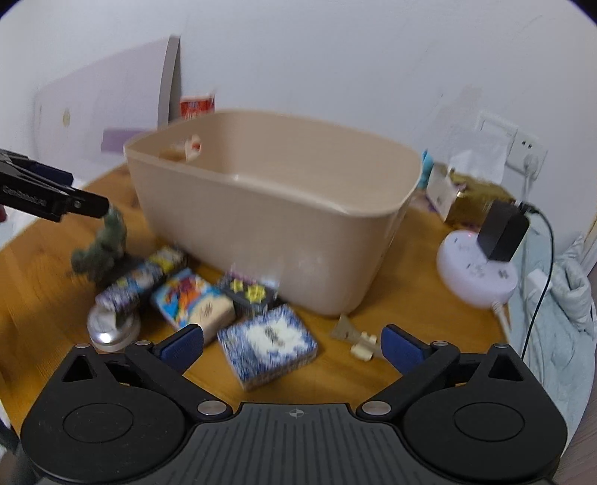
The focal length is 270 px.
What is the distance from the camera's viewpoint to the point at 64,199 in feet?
0.479

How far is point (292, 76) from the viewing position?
532 mm

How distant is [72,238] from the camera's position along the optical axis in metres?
0.307

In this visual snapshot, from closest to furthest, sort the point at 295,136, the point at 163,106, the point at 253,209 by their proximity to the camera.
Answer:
the point at 253,209, the point at 295,136, the point at 163,106

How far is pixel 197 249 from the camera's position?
26.2cm

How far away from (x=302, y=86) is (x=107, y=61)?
0.748 meters

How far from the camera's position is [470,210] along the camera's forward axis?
0.364 m

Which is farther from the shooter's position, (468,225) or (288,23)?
(288,23)

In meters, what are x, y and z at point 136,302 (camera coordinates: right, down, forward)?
(-0.128, 0.032, 0.199)

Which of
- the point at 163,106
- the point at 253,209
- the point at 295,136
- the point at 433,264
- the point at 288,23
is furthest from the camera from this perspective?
the point at 163,106

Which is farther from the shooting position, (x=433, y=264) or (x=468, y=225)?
(x=468, y=225)

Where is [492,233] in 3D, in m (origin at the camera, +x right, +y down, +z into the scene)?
(0.233, -0.034, 0.266)

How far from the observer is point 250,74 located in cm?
56.4

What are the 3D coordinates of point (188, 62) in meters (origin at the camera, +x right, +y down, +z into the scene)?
(-0.296, -0.562, 0.592)

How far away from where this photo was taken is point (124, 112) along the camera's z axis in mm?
677

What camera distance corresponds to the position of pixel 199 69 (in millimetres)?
598

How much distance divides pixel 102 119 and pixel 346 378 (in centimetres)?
109.3

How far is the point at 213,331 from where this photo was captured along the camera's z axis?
0.705ft

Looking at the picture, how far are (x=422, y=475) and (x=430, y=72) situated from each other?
0.606 metres

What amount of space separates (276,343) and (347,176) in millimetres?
238

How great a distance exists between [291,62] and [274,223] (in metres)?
0.535

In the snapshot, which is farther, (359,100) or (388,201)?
(359,100)

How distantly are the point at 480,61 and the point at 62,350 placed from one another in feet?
2.507
